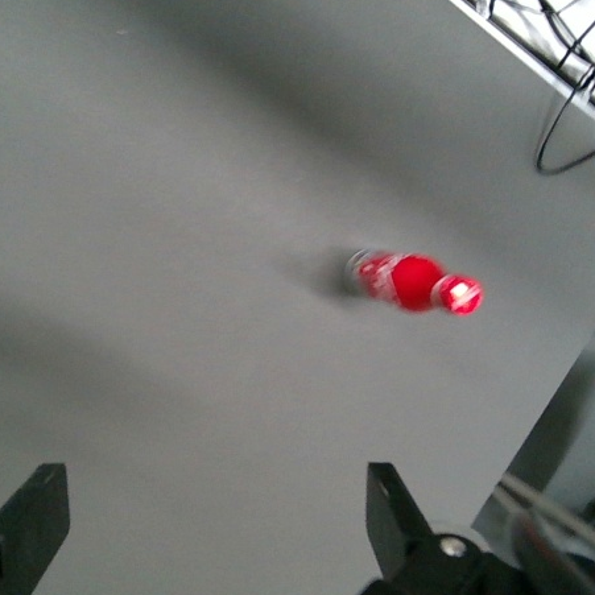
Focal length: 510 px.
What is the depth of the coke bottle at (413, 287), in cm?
43.8
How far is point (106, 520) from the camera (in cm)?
53.5
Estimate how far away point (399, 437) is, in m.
0.586
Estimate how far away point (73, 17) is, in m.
0.463
